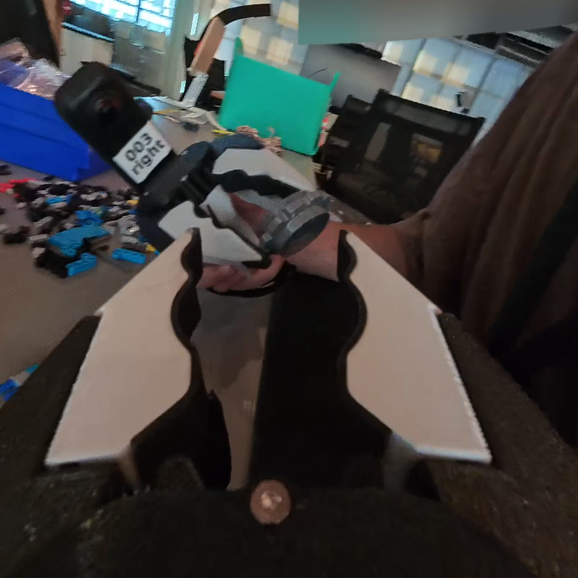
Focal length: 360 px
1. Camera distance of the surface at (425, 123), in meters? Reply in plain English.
The photo places the surface at (425, 123) at a depth of 1.357 m.
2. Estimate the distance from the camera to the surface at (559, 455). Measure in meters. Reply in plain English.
The surface at (559, 455) has a depth from the camera of 0.065 m.
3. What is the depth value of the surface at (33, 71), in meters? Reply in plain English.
The depth of the surface at (33, 71) is 0.491 m.
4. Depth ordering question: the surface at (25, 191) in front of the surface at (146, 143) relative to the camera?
no
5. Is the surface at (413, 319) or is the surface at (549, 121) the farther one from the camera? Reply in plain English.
Comparing the surface at (413, 319) with the surface at (549, 121), the object at greater depth is the surface at (549, 121).
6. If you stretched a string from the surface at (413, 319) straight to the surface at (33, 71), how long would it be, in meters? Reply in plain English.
Taking depth into account, the surface at (413, 319) and the surface at (33, 71) are 0.653 m apart.
